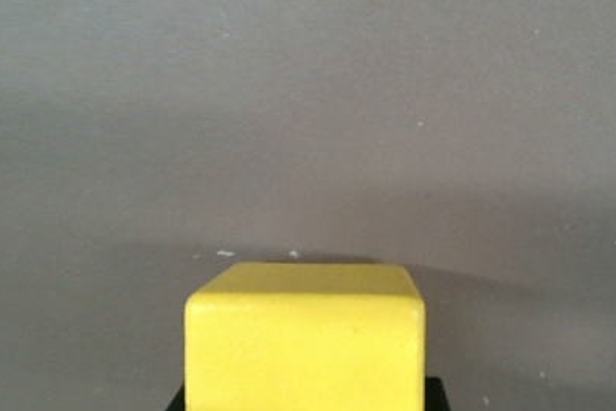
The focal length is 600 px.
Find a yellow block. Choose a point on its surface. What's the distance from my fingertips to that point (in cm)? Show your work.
Where the fingertips would meet: pixel (318, 410), depth ≈ 16.4 cm
Yellow block: pixel (308, 371), depth ≈ 12.7 cm
Forward = object depth - fingertip depth = 12.7 - 16.4 = -3.7 cm
Right of the fingertips ≈ 0.0 cm
Down from the fingertips ≈ -2.2 cm
Total distance = √(forward² + right² + down²) = √((-3.7)² + 0.0² + (-2.2)²) = 4.3 cm
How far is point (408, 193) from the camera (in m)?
0.175
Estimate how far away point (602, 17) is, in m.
0.162
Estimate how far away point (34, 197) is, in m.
0.187
